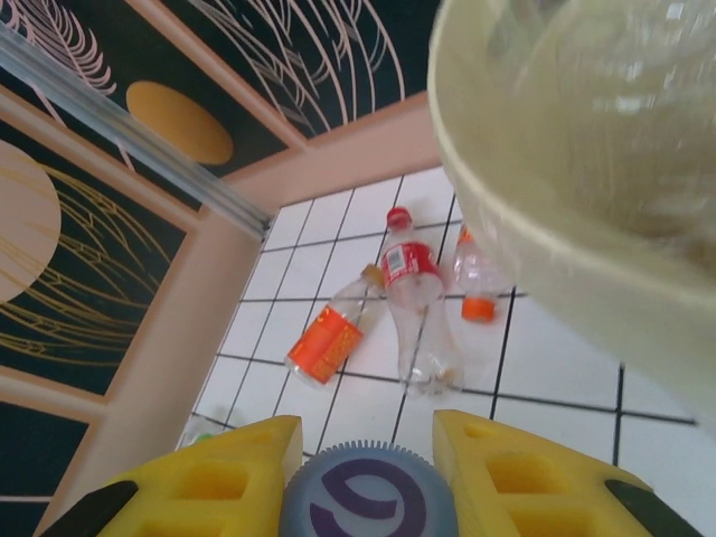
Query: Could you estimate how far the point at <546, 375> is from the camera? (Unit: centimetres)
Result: ~37.8cm.
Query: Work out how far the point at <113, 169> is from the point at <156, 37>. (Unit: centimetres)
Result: ~26.3cm.
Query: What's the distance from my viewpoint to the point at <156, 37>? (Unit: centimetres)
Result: ~54.9cm.
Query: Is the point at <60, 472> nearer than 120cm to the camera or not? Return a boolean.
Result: True
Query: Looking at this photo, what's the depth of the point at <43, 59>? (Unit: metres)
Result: ~0.637m.
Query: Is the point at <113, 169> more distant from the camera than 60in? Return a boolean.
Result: False
